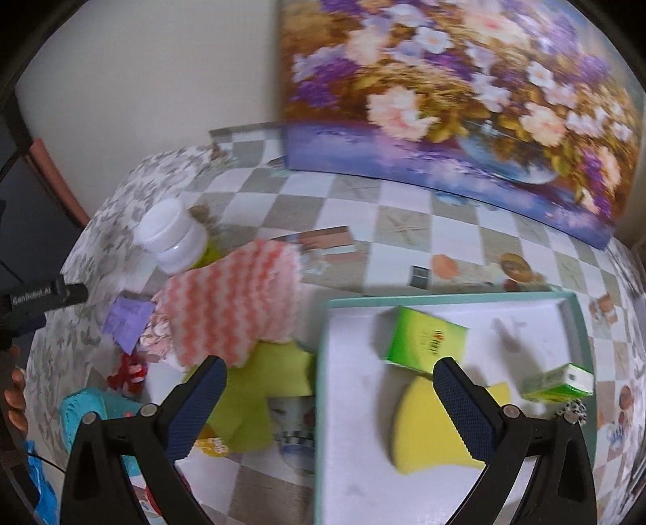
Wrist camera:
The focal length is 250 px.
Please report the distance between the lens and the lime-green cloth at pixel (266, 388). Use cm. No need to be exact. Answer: 17 centimetres
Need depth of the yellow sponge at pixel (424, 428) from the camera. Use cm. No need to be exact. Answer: 14 centimetres
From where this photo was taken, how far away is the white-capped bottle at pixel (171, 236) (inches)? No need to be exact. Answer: 7 inches
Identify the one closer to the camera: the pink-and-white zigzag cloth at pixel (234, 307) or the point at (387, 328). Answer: the pink-and-white zigzag cloth at pixel (234, 307)
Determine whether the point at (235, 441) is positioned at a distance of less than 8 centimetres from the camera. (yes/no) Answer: no
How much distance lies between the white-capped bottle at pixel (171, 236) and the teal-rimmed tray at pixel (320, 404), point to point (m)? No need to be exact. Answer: 0.17 metres
